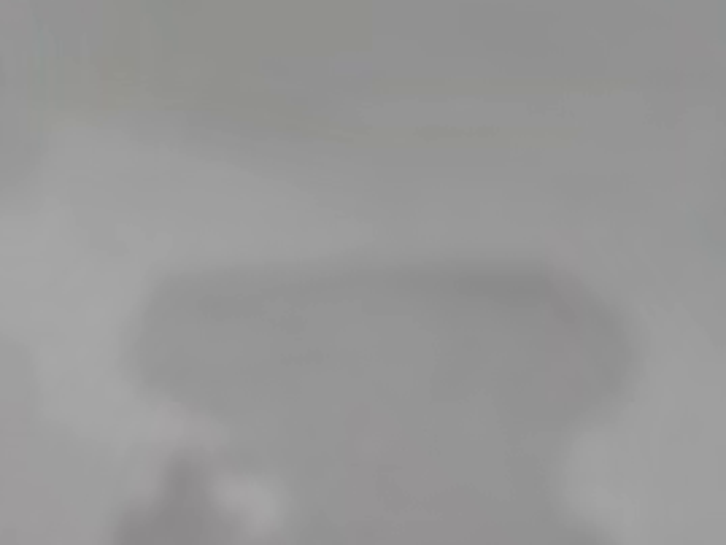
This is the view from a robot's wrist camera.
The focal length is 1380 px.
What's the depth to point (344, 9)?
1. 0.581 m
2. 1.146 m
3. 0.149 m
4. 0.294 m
4
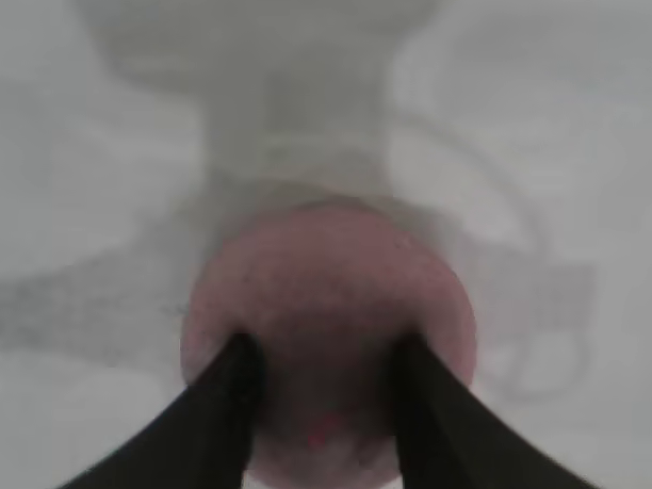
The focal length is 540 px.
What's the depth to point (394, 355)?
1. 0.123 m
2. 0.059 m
1
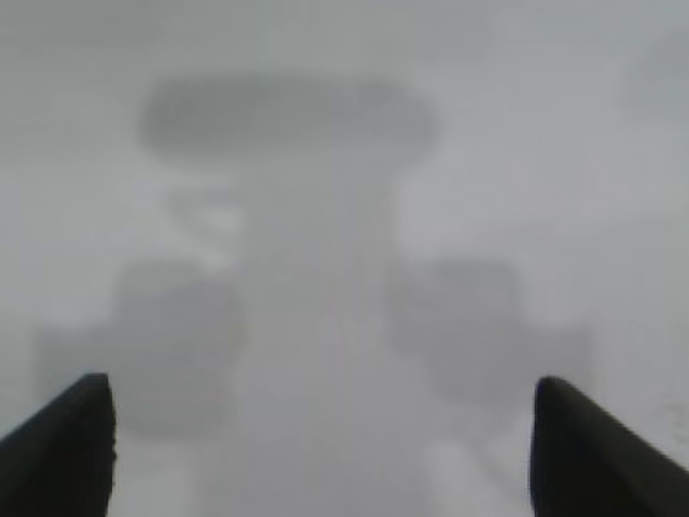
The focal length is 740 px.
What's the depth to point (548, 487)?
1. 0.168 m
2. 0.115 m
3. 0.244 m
2
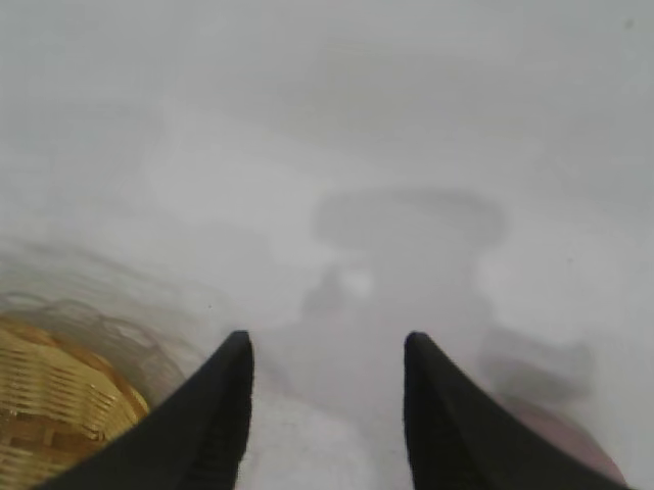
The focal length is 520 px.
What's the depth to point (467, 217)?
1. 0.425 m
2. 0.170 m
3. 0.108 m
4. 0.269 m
4
